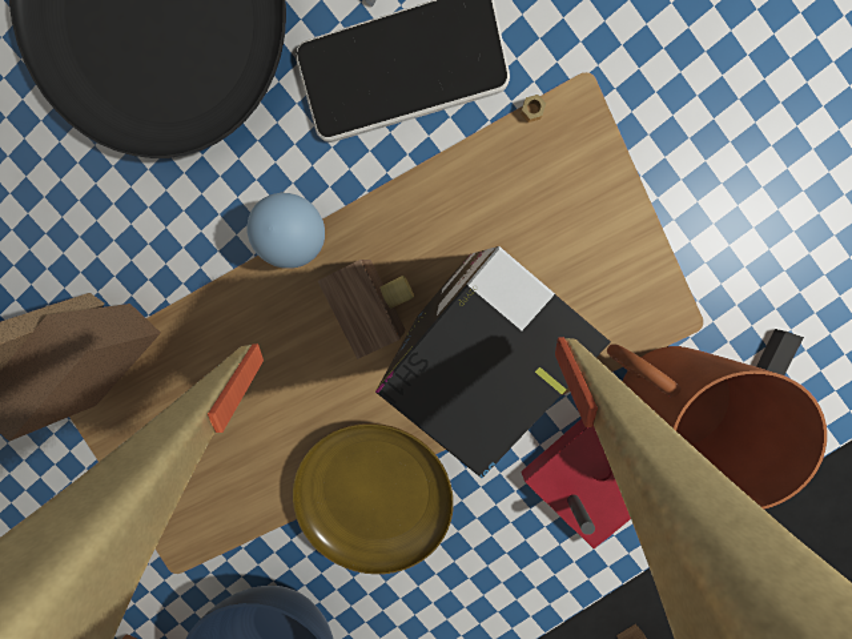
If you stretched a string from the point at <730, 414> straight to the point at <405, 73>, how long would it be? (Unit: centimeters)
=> 37.4cm
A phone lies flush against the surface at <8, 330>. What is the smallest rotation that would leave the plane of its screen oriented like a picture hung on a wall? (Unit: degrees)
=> 0 deg
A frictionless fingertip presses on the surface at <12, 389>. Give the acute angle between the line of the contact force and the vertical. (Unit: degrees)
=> 0 deg
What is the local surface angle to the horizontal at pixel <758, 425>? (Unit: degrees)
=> 87 deg
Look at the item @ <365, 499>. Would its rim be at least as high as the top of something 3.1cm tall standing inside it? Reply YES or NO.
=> NO
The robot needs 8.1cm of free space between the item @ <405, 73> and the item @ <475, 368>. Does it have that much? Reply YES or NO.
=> YES
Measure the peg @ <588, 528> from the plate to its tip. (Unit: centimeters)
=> 3.7cm
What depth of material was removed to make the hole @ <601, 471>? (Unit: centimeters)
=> 0.3cm
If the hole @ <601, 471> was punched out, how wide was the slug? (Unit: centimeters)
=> 1.7cm
